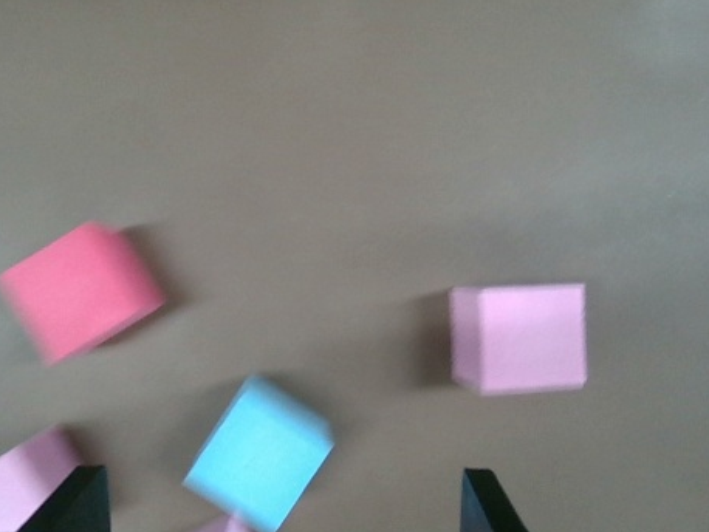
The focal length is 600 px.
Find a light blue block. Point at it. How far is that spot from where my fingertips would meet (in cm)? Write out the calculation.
Where the fingertips would meet: at (284, 502), depth ≈ 16.4 cm
Light blue block: at (260, 455), depth ≈ 34.5 cm
Ahead = object depth − fingertip depth = 34.5 − 16.4 = 18.1 cm
Right of the fingertips ≈ -2.5 cm
Down from the fingertips ≈ 4.1 cm
Straight-line distance = √(ahead² + right² + down²) = √(18.1² + (-2.5)² + 4.1²) = 18.7 cm
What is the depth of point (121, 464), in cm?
40.0
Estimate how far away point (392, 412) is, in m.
0.409
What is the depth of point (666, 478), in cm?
41.9
